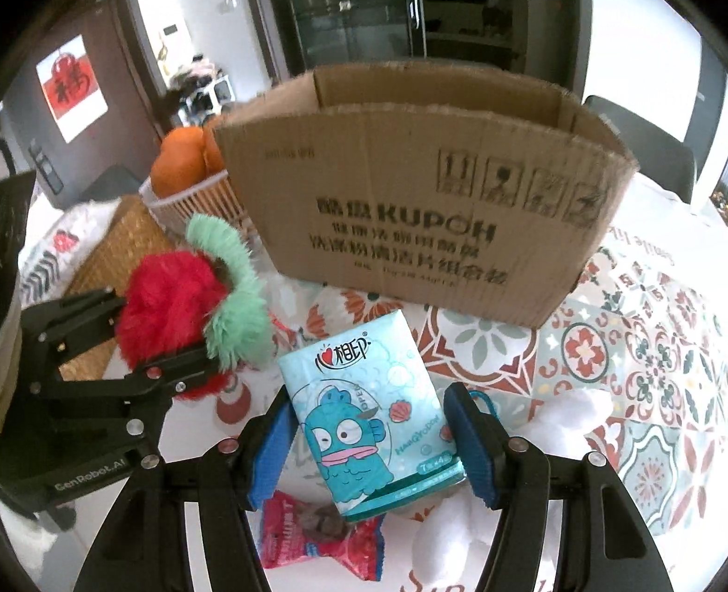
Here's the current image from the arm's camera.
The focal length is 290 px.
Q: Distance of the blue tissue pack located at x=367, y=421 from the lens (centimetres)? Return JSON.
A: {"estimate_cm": 9.0}
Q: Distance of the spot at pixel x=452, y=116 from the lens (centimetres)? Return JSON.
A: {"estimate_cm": 10.7}
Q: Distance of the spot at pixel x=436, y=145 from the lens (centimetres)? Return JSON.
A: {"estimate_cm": 12.3}
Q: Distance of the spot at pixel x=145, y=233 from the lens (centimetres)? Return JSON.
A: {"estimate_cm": 28.6}
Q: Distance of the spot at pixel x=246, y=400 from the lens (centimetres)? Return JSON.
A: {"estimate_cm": 20.5}
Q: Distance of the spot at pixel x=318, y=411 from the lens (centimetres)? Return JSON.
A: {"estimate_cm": 9.1}
